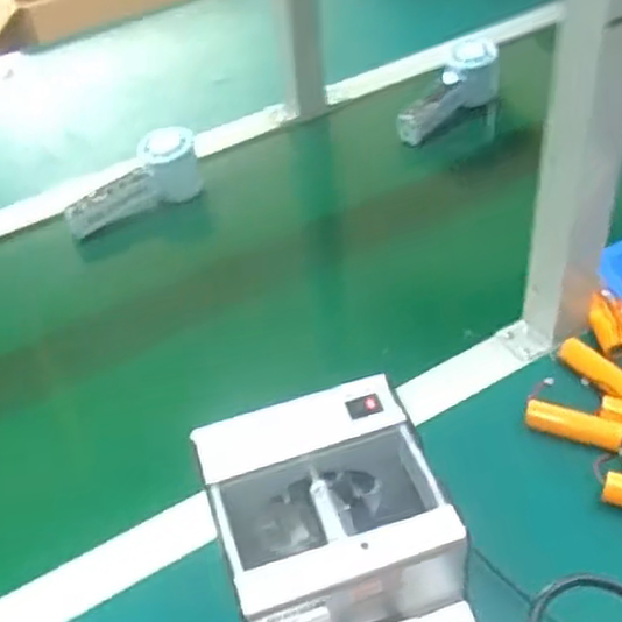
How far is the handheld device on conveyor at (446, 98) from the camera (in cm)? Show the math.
Edge pixels: (493, 41), (408, 146)
Real size ~ 15.7 cm
Size in pixels = sqrt((493 - 408)**2 + (146 - 41)**2) = 135 px
Focal length ~ 860 px
Distance = focal length * real size / size in pixels = 860 * 15.7 / 135 = 100.0 cm
